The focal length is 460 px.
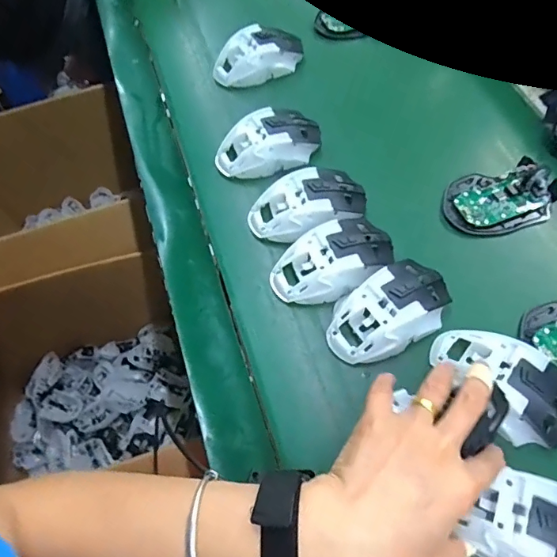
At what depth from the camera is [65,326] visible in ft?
3.482

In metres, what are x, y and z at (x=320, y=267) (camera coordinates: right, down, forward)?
(0.037, -0.010, 0.408)

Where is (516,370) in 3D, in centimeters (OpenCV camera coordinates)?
(18.1, 7.0, 35.2)

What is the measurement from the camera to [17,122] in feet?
3.679

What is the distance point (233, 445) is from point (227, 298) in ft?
0.430

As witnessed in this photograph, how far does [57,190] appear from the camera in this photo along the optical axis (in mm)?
1312

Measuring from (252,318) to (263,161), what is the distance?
6.86 inches

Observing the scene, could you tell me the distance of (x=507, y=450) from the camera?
1.167ft

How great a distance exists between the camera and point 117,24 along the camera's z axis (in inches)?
23.42

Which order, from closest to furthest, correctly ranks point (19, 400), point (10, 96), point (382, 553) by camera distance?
point (382, 553), point (19, 400), point (10, 96)

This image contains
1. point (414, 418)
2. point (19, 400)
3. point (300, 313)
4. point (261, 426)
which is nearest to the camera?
point (414, 418)

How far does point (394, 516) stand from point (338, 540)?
0.034 m

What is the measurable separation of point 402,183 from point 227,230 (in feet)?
0.870

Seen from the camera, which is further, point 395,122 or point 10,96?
point 10,96

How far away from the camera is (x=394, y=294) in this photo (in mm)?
385

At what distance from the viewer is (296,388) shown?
15.25 inches

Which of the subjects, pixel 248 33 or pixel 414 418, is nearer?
pixel 414 418

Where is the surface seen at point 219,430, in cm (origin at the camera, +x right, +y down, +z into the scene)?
(-4.7, 12.2, 36.9)

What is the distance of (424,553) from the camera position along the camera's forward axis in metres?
0.258

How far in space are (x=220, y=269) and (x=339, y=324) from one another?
0.128 meters

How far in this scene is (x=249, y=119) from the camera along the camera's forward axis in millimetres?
488

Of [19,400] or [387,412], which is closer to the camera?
[387,412]

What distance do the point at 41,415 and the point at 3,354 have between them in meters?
0.156
